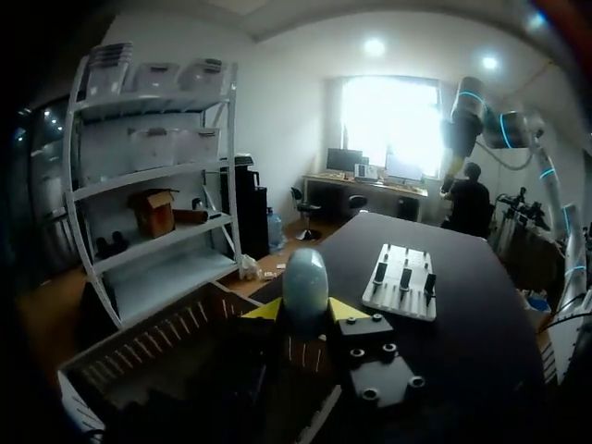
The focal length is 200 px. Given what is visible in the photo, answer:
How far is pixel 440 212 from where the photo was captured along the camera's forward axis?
2.351 metres

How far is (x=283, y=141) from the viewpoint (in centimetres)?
238.5

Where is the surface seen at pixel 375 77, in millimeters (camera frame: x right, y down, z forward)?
(1140, -2416, 2320)

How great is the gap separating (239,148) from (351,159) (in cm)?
169.8

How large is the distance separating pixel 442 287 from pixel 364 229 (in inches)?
15.58

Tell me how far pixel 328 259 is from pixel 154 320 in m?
0.427

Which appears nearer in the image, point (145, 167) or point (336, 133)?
point (145, 167)

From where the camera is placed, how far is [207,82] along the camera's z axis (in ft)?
3.034

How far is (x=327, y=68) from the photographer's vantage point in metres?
2.320

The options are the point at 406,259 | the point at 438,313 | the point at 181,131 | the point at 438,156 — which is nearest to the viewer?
the point at 438,313

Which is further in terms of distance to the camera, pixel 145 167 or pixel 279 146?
pixel 279 146

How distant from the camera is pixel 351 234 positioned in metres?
0.676

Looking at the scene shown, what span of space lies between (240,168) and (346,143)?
2073 millimetres

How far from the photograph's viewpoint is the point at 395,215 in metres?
2.630

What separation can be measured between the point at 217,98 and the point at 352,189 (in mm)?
2294

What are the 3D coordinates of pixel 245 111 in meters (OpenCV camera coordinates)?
(-0.647, -1.255, 1.794)

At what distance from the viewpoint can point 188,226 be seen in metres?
1.168

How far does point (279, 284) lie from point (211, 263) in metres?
1.372

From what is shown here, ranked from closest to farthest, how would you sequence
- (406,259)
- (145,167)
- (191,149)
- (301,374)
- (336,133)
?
(301,374) < (406,259) < (145,167) < (191,149) < (336,133)

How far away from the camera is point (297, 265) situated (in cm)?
11.2

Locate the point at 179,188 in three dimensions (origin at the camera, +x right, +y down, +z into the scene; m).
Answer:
(-1.075, -0.327, 1.407)

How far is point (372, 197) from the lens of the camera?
2.752 m

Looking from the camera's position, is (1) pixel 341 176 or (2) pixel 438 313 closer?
(2) pixel 438 313
